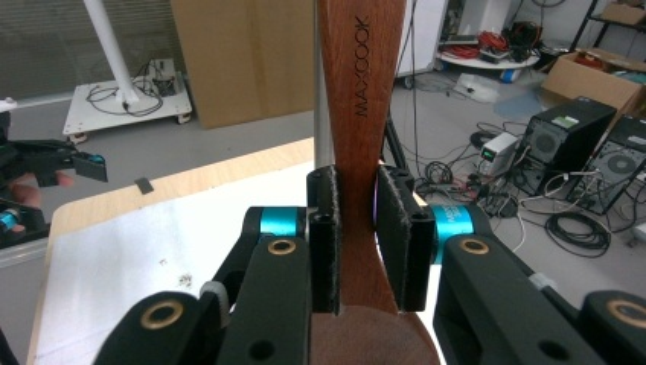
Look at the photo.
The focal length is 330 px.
what is distance between the spoon at x=363, y=99 and the spot at x=427, y=87
[A] 59.9 in
[B] 102.2 in
=> B
how far away is the spoon at x=363, y=99 from the camera in this shot
[A] 12.6 in
[B] 24.3 in
[C] 3.4 in
[D] 6.6 in
=> C
Which of the spot at x=297, y=180 and the spot at x=98, y=283 is at the greater distance from the camera?
[A] the spot at x=297, y=180
[B] the spot at x=98, y=283
=> A
Say how much deeper the spot at x=523, y=169 sits than the spot at x=346, y=263.
[A] 26.7 in
[B] 56.4 in
=> B
From the camera's viewpoint, is the spot at x=116, y=157 closer in than the spot at x=427, y=87?
[A] Yes
[B] No
=> A
Distance from the spot at x=98, y=283 to the spot at x=631, y=198?
[A] 80.5 in
[B] 139.1 in
=> A
From the camera, how far is the spot at x=631, y=198?
[A] 98.2 in
[B] 60.0 in
=> B
